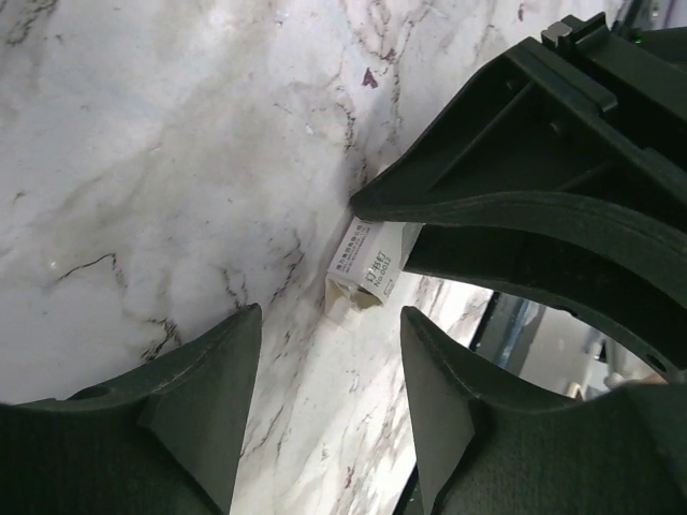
Quick one: depth of pixel <389, 406>? Reply in plain English.
Answer:
Somewhere near 24.3 cm.
How far does pixel <433, 208> sit from pixel <389, 406>? Reply in plain English.
Answer:
Roughly 13.9 cm in a straight line.
How far back from the lens is pixel <450, 249>? Reply in plain English.
Answer:
Its depth is about 18.2 cm.
Any idea how far pixel <59, 47> is from pixel <471, 468>? Reply in plain English.
Answer:
12.0 cm
